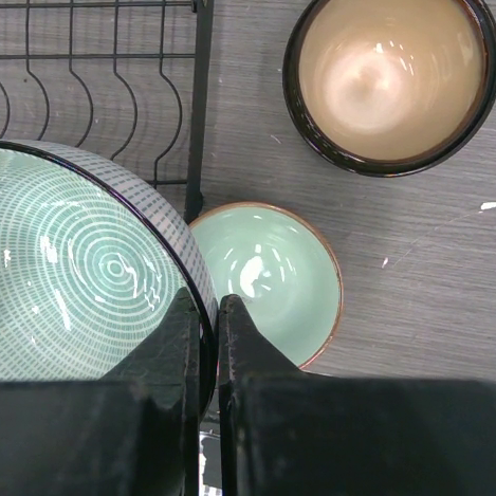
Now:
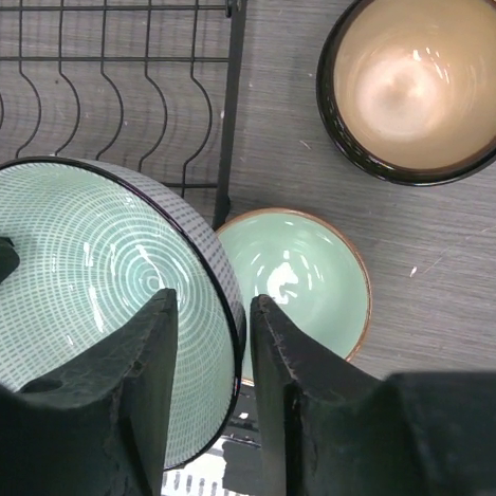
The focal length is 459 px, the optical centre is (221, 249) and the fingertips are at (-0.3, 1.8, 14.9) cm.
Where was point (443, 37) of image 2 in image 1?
[405, 30]
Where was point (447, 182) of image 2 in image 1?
[414, 172]
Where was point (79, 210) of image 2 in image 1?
[33, 197]
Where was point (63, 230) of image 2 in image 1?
[17, 215]
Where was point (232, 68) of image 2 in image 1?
[198, 63]
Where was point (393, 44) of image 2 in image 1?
[358, 38]
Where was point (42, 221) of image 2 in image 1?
out of view
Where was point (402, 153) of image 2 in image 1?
[369, 145]
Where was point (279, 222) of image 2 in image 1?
[250, 216]
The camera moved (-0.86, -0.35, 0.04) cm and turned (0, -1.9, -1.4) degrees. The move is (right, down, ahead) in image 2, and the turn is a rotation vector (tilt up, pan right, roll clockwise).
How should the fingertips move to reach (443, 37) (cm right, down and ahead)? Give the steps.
Same point in image 1: (405, 30)
Lens distortion: small
Without the rotation = (405, 30) rotated by (0, 1.9, 1.4) degrees = (428, 32)
Parallax in x = 428 - 443 = -15 px
Pixels from centre = 428 - 221 = 207 px
Depth = (focal length * move right - pixels from centre * move ahead) / parallax = (459 * (-0.86) - 207 * 0.04) / (-15) = (-394.74 - 8.28) / (-15) = -403.02 / (-15) = 26.9 cm
Right of the camera: about 13.2 cm
Down from the camera: about -12.6 cm
Offset = (right, down, depth) - fingertips = (13.2, -12.6, 26.9) - (-0.3, 1.8, 14.9) = (13.5, -14.4, 12.0) cm
If I closed now, would that point be between the fingertips? no
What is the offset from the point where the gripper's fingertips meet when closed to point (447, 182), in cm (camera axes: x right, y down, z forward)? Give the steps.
Same point in image 1: (414, 172)
Lens distortion: small, but the shift is too small to rely on once the turn is undone
Depth by eye: about 26.4 cm
Right of the camera = (x - centre x) * depth / focal length = (447 - 221) * 26.4 / 459 = 13.0 cm
Down from the camera = (y - centre y) * depth / focal length = (182 - 249) * 26.4 / 459 = -3.9 cm
Offset = (right, down, depth) - fingertips = (13.0, -3.9, 26.4) - (-0.3, 1.8, 14.9) = (13.3, -5.7, 11.5) cm
If I closed now, would that point be between the fingertips? no
